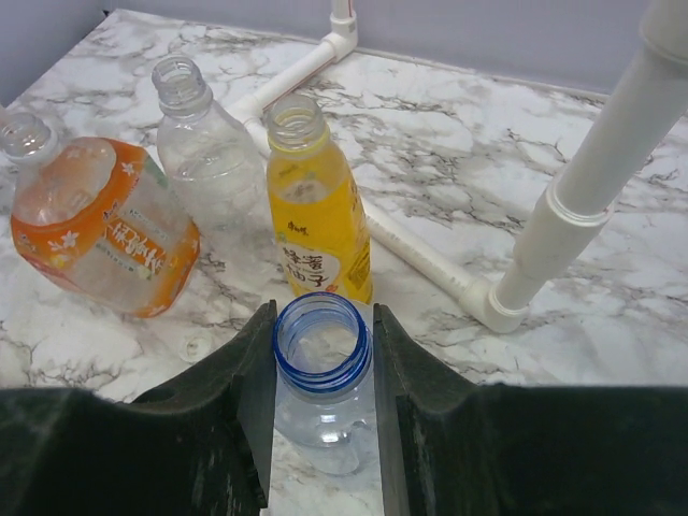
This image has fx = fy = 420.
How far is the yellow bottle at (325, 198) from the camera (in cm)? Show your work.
True size ≈ 5.4 cm
Endpoints: (270, 209), (358, 193)
Apparent size = sqrt((358 - 270)^2 + (209 - 193)^2) = 89 px
Distance = focal length * true size / apparent size = 420 * 5.4 / 89 = 25.5 cm
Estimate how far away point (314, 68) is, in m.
0.528
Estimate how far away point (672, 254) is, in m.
0.381
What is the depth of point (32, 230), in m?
0.275
